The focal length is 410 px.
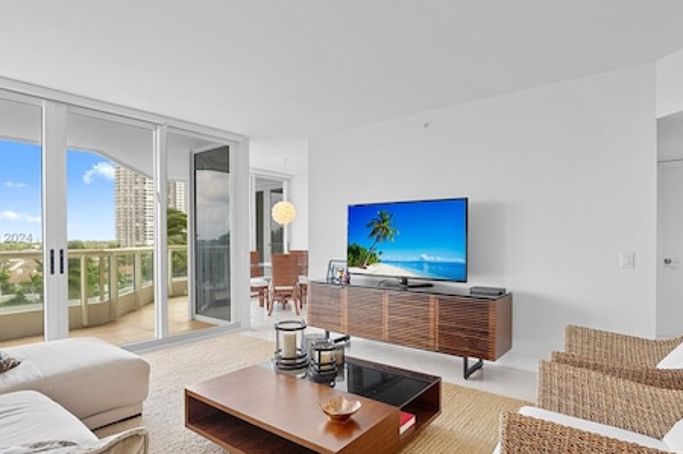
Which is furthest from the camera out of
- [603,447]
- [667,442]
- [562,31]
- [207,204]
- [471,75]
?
[207,204]

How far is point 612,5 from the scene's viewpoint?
2.36 meters

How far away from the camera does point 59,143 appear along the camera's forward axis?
357 centimetres

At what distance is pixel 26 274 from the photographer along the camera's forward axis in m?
3.49

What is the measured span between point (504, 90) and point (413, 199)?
1271 mm

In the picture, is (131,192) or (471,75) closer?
(471,75)

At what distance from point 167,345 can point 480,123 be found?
3815 mm

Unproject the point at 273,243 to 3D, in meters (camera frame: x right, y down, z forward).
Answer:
(-1.34, 0.34, 8.04)

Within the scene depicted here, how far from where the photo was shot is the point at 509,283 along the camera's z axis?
373 cm

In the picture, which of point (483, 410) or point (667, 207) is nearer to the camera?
point (483, 410)

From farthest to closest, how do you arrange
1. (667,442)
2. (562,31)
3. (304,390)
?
(562,31)
(304,390)
(667,442)

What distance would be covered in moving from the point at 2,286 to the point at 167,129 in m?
2.13

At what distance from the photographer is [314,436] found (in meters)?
1.74

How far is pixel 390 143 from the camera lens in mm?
4462

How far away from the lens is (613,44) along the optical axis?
9.32ft

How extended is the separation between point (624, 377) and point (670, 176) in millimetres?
3477

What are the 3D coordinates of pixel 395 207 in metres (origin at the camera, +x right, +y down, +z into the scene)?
(0.52, -0.19, 4.13)

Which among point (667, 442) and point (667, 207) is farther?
point (667, 207)

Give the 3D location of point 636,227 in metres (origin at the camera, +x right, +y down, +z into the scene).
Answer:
(2.19, 0.01, 3.19)

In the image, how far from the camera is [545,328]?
3.54 m

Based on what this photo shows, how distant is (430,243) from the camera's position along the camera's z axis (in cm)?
389

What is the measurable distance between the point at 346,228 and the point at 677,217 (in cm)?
339

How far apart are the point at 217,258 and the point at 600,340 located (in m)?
4.04
